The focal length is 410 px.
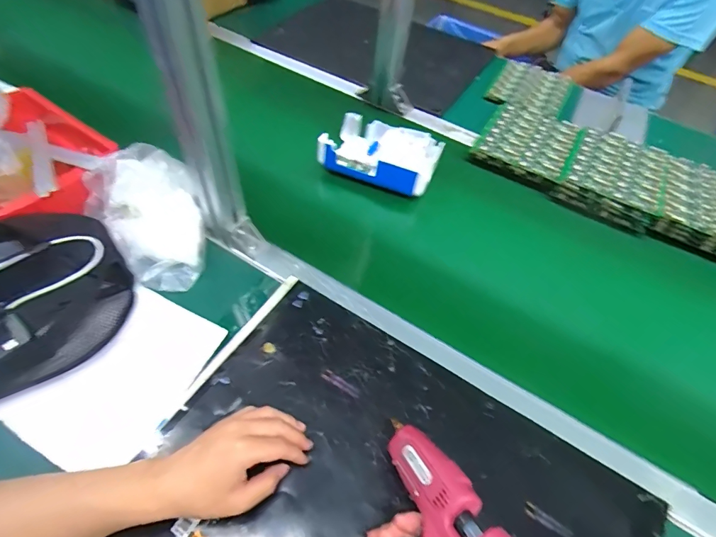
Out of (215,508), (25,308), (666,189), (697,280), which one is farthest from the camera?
(697,280)

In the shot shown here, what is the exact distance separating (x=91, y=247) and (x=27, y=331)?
0.396 ft

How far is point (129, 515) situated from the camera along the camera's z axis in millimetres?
345

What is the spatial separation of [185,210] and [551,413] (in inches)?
21.14

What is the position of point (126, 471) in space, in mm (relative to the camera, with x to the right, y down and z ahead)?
(-207, 182, 367)

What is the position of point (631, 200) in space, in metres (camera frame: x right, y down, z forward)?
(0.438, -0.108, 0.654)

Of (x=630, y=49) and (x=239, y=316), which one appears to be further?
(x=630, y=49)

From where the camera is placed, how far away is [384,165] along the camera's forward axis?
2.089ft

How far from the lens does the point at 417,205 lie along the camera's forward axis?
80.4cm

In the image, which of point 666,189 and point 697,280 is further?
point 697,280

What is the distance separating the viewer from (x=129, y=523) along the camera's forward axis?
1.146 feet

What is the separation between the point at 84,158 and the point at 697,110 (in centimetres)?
162.3

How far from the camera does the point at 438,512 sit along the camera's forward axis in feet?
1.090

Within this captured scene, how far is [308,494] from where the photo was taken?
411 mm

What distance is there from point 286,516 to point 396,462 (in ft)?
0.404

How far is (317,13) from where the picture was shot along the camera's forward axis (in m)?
1.036

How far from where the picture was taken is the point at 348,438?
0.449m

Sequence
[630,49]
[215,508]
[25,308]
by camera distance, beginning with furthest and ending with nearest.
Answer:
1. [630,49]
2. [25,308]
3. [215,508]

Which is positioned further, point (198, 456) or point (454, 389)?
point (454, 389)

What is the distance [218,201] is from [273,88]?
2.032 feet

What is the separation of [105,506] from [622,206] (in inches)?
30.26

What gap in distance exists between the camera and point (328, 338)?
1.687 ft

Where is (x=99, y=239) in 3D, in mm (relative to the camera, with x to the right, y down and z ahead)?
(-343, -38, 544)
